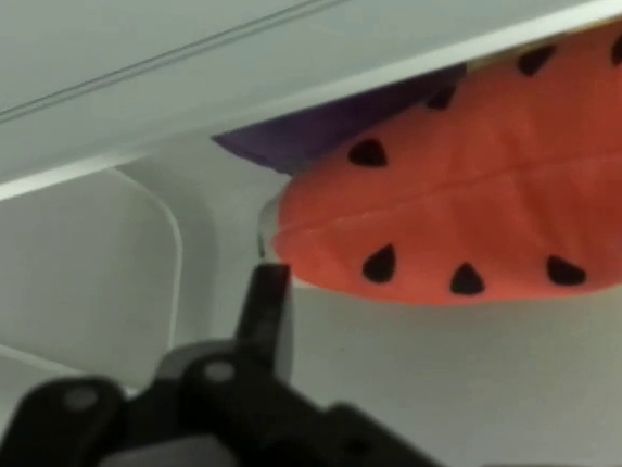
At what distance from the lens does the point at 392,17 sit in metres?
0.153

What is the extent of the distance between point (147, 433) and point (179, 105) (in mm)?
80

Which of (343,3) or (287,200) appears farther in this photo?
(287,200)

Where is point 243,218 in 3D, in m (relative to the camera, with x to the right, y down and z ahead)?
(-0.030, -0.007, 0.359)

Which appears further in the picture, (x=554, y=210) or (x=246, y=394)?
(x=554, y=210)

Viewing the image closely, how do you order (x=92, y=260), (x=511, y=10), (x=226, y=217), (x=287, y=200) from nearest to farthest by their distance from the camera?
1. (x=511, y=10)
2. (x=287, y=200)
3. (x=92, y=260)
4. (x=226, y=217)

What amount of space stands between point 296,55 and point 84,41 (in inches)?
2.66

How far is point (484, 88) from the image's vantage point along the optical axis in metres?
0.172

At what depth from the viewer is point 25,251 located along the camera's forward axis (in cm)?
26.6

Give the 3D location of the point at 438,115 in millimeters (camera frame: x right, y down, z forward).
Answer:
(28, -26, 176)

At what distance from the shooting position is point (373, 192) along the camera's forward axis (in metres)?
0.177

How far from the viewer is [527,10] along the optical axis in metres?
0.138

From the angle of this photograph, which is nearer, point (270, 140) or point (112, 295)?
point (270, 140)

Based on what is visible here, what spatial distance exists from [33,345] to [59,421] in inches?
6.55

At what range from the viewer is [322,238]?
18.3 cm

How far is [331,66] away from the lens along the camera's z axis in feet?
0.508

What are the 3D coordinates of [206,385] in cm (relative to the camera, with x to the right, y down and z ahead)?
(-1.5, 2.1, 11.4)

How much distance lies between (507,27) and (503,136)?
0.031 meters

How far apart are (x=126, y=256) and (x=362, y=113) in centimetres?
15.1

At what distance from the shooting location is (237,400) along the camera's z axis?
4.35 inches

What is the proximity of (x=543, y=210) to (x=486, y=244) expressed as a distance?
1.5 centimetres

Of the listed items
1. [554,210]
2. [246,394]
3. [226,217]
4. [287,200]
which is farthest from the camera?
[226,217]

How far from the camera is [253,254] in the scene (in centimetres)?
35.0
